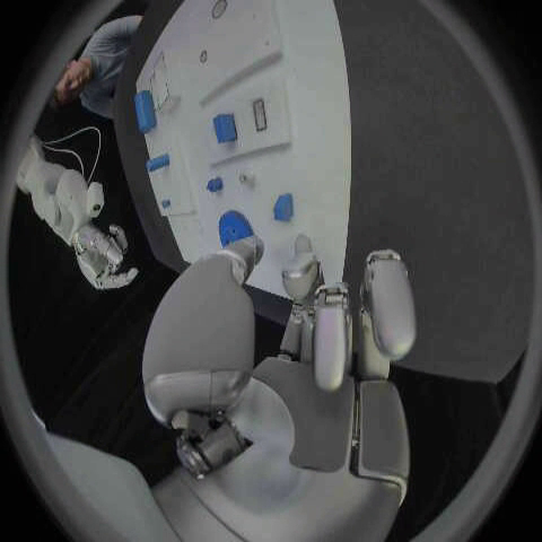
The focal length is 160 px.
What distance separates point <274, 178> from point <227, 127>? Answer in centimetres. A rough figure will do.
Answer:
7 cm
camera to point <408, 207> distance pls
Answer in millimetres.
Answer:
104 mm
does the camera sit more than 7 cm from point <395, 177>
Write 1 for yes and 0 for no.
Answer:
1
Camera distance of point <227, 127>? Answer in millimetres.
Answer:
121 mm
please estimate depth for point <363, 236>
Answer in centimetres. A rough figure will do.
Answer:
14 cm
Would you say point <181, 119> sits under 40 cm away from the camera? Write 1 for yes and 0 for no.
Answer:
1
